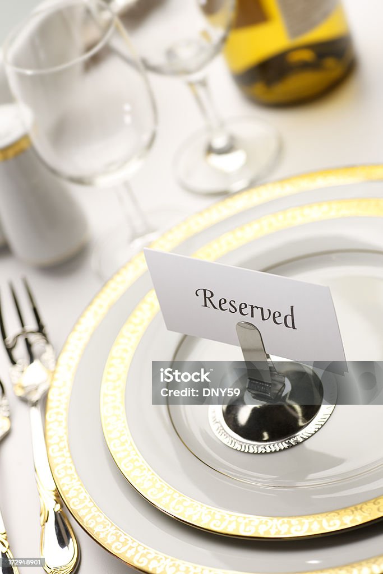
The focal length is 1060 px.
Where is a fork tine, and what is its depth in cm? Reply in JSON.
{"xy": [21, 321], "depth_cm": 57.3}
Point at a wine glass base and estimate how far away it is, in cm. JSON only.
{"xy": [231, 162], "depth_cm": 66.7}
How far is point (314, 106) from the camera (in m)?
0.668
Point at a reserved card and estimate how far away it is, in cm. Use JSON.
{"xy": [249, 302], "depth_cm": 44.7}
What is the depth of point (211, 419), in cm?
47.2
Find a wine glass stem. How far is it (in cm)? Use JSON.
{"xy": [211, 118], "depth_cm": 68.1}
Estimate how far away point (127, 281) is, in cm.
53.2
